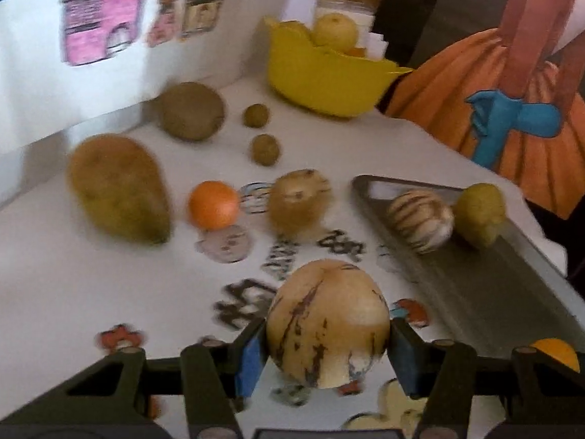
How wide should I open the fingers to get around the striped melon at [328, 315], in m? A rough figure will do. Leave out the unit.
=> 0.05
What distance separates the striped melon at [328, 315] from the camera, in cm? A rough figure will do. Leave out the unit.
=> 13
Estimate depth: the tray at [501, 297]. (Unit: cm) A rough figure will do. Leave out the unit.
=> 29
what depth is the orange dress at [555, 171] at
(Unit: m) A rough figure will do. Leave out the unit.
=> 0.85
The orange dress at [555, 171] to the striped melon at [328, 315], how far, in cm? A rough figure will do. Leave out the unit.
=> 96
